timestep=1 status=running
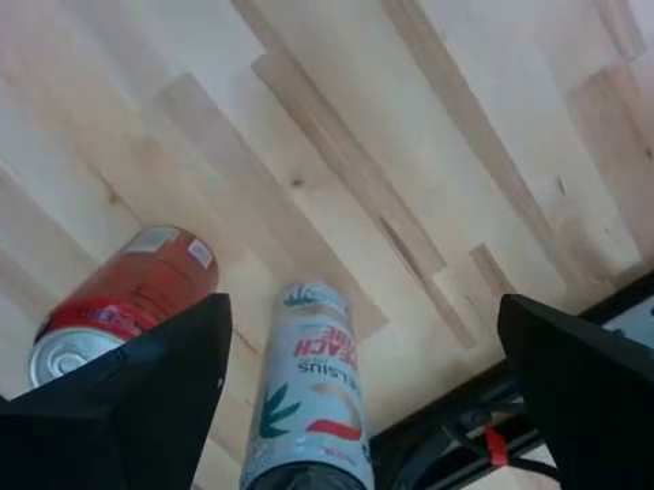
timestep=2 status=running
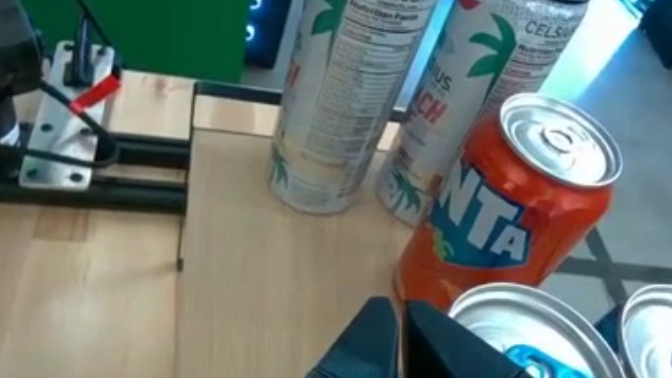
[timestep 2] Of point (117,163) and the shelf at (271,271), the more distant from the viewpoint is point (117,163).
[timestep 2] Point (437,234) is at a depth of 25.8 cm.
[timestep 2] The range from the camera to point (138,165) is 51.0 cm.
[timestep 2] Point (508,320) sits 14.4 cm from the camera.
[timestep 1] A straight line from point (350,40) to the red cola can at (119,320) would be 19.6 cm long.
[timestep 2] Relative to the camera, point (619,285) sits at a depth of 176.7 cm.
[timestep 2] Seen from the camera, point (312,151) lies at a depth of 29.9 cm.
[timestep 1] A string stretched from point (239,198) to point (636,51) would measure 26.3 cm.
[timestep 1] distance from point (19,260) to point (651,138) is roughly 42.9 cm
